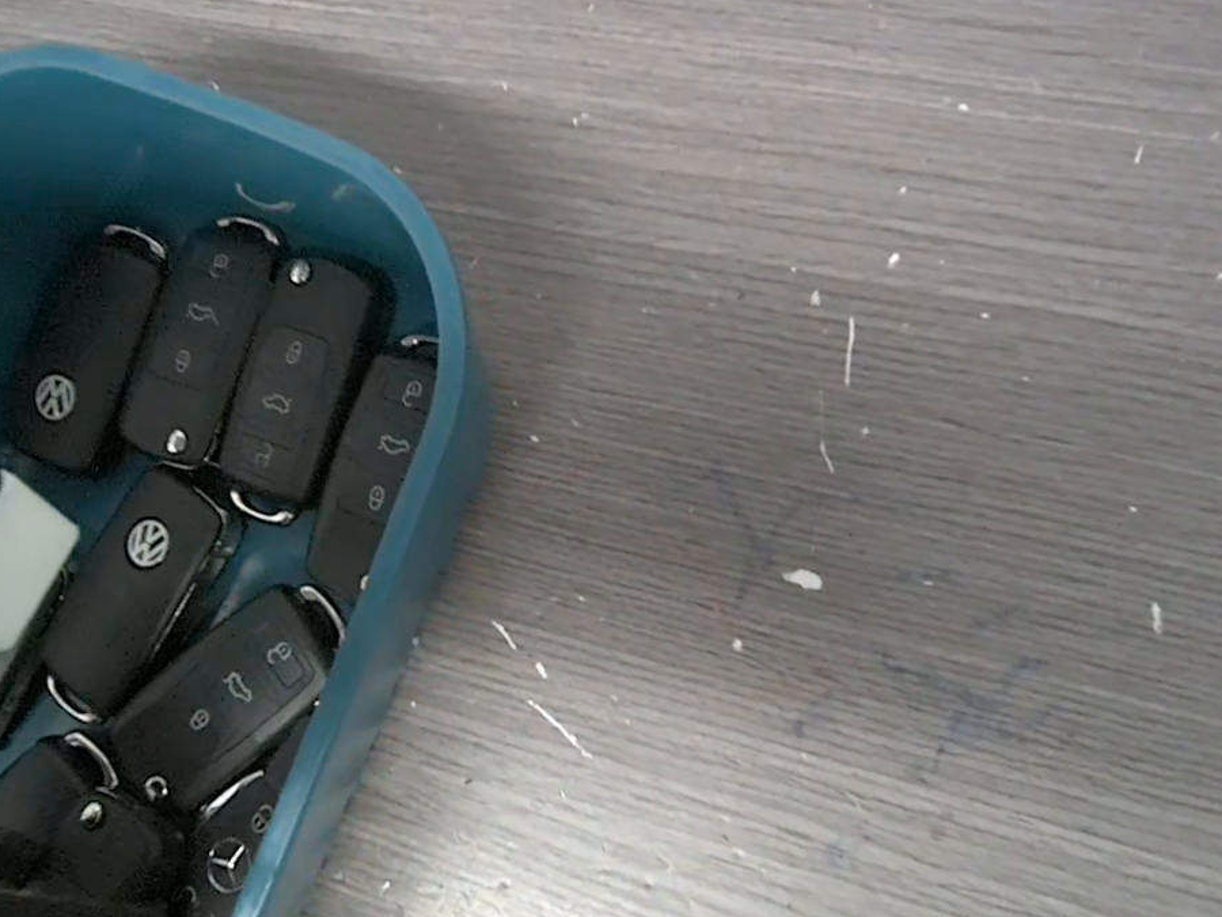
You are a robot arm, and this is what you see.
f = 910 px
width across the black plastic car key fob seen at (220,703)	32 mm
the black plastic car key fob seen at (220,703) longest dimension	62 mm
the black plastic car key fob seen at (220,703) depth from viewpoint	237 mm
